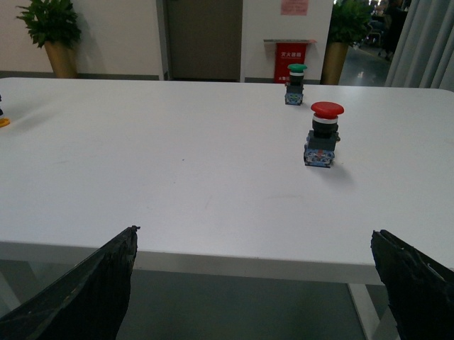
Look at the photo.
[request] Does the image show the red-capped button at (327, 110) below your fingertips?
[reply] No.
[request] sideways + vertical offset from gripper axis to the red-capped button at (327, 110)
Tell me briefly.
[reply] Move 10.9 cm right and 3.2 cm down.
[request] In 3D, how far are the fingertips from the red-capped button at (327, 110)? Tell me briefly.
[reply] It's 27.3 cm.
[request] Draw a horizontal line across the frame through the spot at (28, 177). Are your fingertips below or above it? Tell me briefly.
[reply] The fingertips appear below the spot at (28, 177) in the frame.
